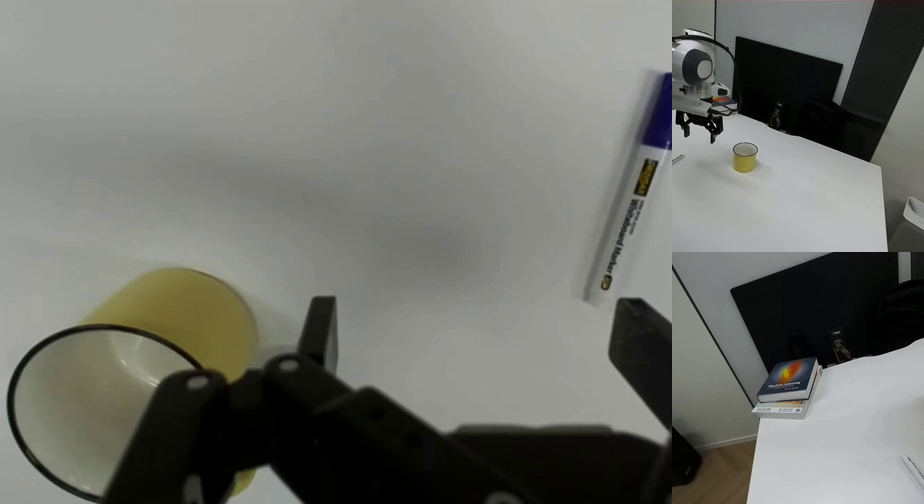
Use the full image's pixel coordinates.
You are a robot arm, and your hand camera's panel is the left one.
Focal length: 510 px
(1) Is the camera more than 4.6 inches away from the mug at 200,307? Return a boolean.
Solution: True
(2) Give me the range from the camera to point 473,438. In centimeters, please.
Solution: ~9.4 centimeters
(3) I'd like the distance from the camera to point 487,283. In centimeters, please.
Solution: ~29.7 centimeters
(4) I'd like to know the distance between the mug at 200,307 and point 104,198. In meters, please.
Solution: ~0.088 meters
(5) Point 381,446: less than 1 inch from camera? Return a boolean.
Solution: False
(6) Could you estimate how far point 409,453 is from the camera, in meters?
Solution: ~0.081 meters
